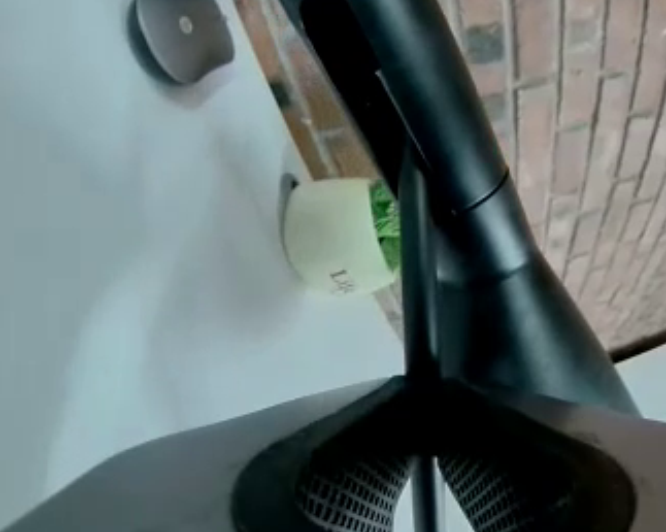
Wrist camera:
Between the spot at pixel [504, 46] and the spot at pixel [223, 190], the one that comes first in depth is the spot at pixel [223, 190].
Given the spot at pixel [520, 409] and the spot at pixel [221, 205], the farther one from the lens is the spot at pixel [221, 205].
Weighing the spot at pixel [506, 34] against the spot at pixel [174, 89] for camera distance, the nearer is the spot at pixel [174, 89].
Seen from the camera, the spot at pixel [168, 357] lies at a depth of 14.3 cm.
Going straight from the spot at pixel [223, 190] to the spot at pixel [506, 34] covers 30.3 cm.
